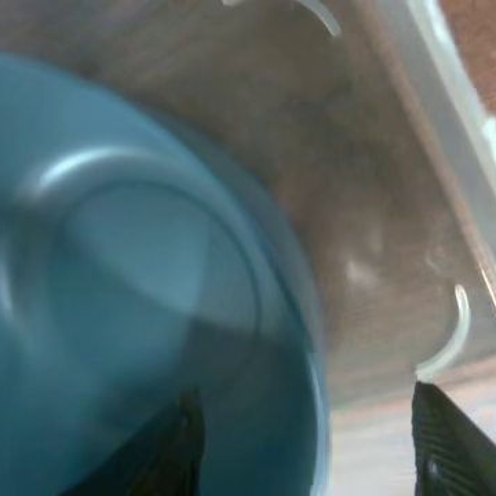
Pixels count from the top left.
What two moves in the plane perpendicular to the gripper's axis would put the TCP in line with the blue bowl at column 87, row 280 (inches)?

It's 3.5 inches to the left and 0.8 inches down in the gripper's frame.

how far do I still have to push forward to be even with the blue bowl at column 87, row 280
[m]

About 0.095 metres along the axis.

